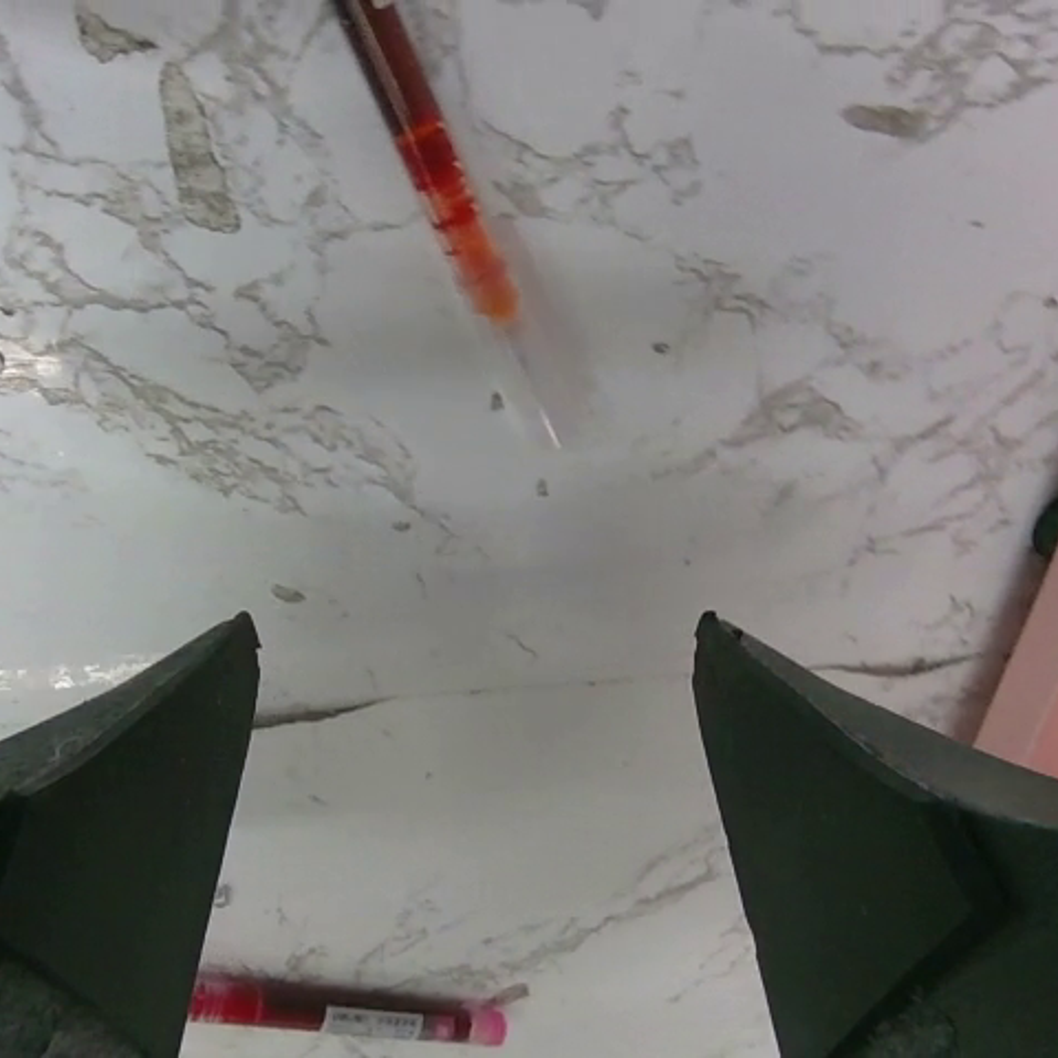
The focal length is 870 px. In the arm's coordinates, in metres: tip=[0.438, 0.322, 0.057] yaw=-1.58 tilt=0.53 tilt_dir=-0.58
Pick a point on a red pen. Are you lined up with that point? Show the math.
Red pen: at (225, 1001)
Going straight down, the gripper lands at: (411, 547)
Offset right in the image ≈ -0.054 m
Offset up in the image ≈ -0.121 m
Image right, in the arm's axes = (cos(yaw), sin(yaw)) = (cos(-1.58), sin(-1.58)) = (-0.009, -1.000)
Image up, in the arm's axes = (-sin(yaw), cos(yaw)) = (1.000, -0.009)
Move = offset right * image right + offset up * image up = -0.054 * (-0.009, -1.000) + (-0.121) * (1.000, -0.009) = (-0.121, 0.055) m
New position = tip + move = (0.438, 0.322) + (-0.121, 0.055) = (0.317, 0.377) m
Length of the move = sqrt((-0.121)^2 + 0.055^2) = 0.133 m
Lined up (within 0.02 m)? 0.133 >= 0.02, so no
